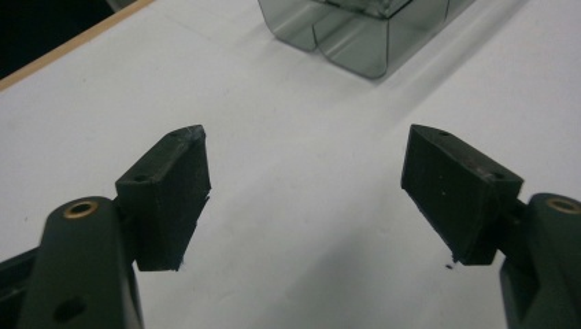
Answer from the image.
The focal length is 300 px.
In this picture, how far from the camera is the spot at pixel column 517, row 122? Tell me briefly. About 5.9 in from the camera.
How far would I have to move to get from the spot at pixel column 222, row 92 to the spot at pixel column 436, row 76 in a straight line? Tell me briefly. 5.8 in
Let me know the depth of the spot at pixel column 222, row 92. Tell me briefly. 8.8 in.
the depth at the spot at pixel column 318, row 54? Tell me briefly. I'd say 8.8 in.
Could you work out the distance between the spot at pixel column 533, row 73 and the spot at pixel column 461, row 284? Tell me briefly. Roughly 5.1 in.
